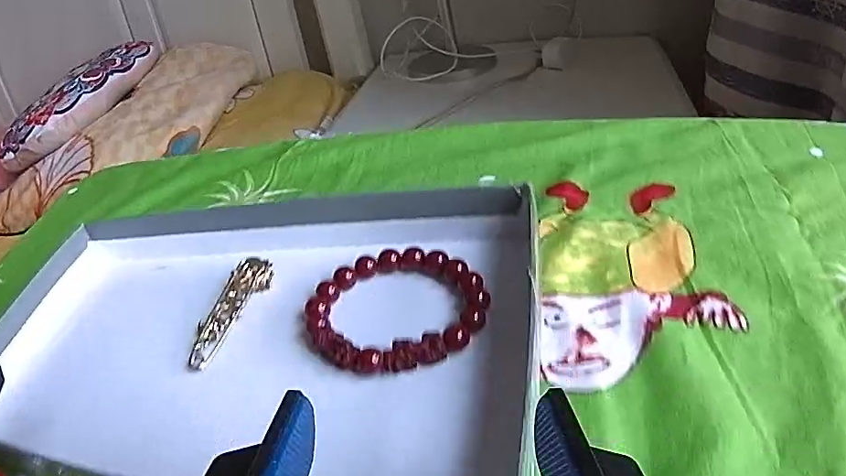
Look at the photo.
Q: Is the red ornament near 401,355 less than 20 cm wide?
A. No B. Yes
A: B
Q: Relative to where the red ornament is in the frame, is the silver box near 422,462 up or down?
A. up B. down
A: B
